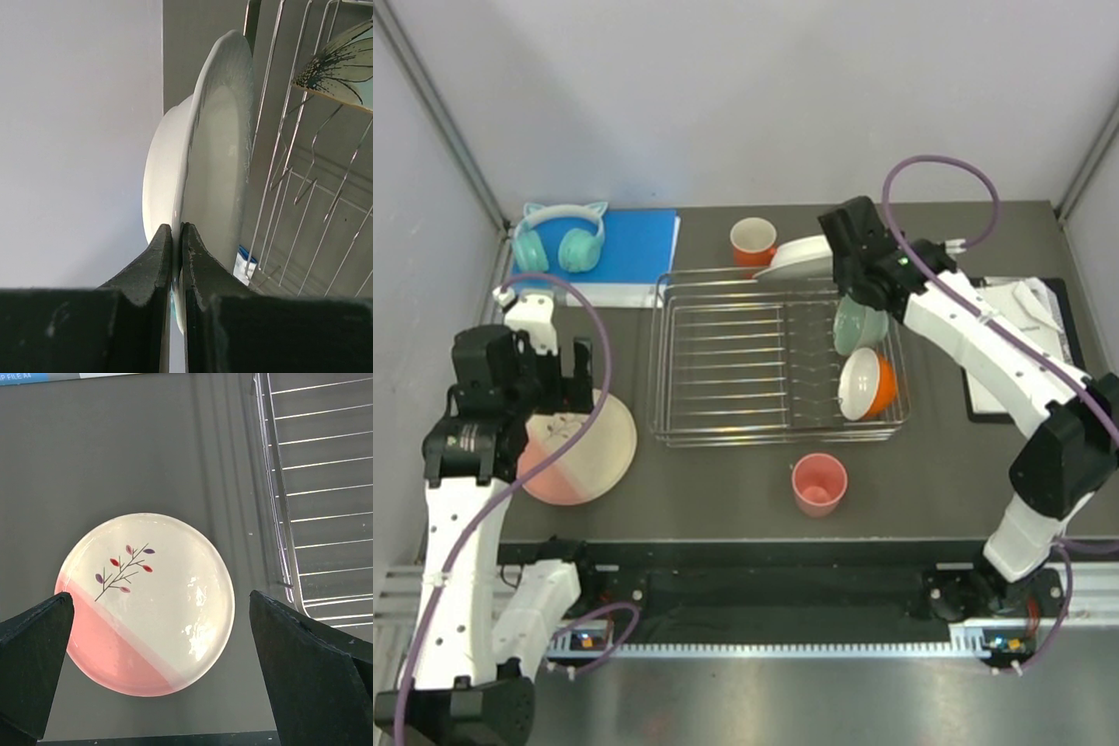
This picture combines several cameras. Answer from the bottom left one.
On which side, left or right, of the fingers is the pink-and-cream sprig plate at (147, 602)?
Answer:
left
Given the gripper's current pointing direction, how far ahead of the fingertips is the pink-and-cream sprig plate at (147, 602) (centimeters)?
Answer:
11.0 centimeters
